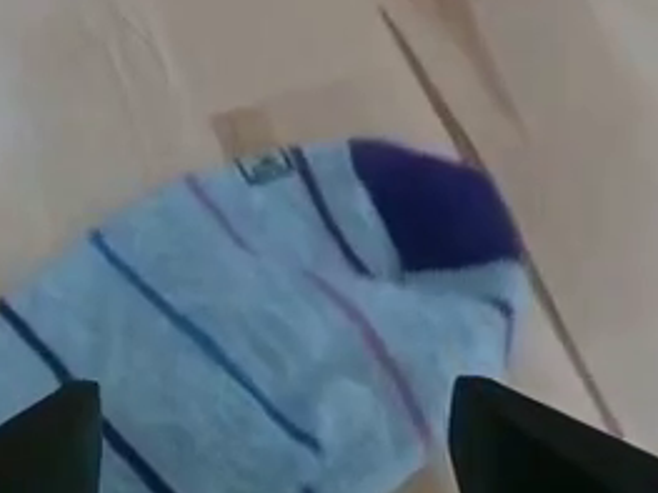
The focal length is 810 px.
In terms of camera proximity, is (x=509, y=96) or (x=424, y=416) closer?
(x=424, y=416)

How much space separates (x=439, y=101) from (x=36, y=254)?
0.085m

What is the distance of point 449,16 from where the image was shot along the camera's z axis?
0.594ft

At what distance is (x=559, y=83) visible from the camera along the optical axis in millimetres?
176

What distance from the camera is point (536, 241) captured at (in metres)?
0.160

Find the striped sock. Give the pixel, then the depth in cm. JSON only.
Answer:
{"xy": [176, 401], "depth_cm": 13.5}

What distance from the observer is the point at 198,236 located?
0.149 meters

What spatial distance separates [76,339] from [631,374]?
0.098m

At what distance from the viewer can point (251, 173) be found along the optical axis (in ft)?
0.513

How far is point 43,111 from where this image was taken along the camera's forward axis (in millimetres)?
160

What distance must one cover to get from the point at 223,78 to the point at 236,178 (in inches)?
1.00

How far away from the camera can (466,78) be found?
17.4 centimetres

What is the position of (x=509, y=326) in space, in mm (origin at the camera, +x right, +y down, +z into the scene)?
(31, 14, 151)

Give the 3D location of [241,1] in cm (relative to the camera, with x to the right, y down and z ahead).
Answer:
(-1.9, -5.2, 17.7)

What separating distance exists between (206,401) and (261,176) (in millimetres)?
45

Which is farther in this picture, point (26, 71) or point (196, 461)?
point (26, 71)

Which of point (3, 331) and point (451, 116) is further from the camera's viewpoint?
point (451, 116)

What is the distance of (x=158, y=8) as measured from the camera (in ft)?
0.570
